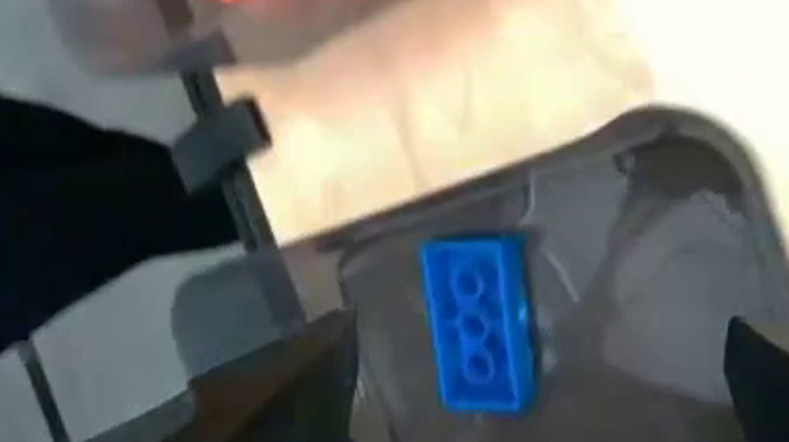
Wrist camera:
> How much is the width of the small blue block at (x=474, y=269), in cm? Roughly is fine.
4 centimetres
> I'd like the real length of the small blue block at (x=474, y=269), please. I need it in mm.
65 millimetres
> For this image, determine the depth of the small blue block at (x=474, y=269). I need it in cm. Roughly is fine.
24 centimetres
